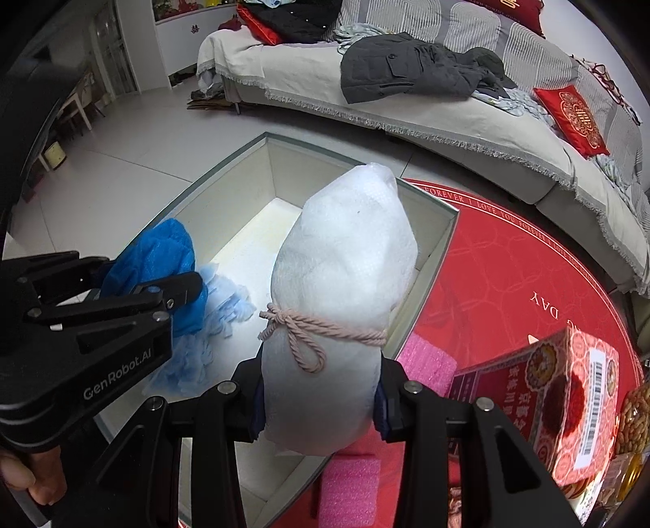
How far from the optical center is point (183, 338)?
182mm

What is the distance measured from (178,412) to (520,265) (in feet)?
1.257

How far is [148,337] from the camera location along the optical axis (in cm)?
6.7

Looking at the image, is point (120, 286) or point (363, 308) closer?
point (363, 308)

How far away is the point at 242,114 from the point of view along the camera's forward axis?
49.02 inches

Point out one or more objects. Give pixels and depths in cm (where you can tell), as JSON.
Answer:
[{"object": "red round mat", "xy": [524, 260], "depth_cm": 26.3}, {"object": "pink cord", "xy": [308, 329]}, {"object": "red printed carton", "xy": [560, 406]}]

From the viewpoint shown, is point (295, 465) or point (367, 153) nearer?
point (295, 465)

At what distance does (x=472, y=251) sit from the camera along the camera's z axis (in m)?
0.267

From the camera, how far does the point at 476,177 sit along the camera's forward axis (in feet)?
3.165

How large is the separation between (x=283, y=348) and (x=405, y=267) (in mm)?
51

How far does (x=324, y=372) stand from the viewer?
3.01 inches

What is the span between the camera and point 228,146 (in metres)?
1.065

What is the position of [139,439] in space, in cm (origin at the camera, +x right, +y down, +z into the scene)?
(-5.4, 4.9, 4.9)

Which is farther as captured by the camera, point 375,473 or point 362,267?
point 375,473

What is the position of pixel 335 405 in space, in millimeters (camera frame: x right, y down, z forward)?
(6, 45, 79)

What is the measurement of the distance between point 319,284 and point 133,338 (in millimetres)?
64

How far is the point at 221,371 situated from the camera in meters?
0.199

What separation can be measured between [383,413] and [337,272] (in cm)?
5.0
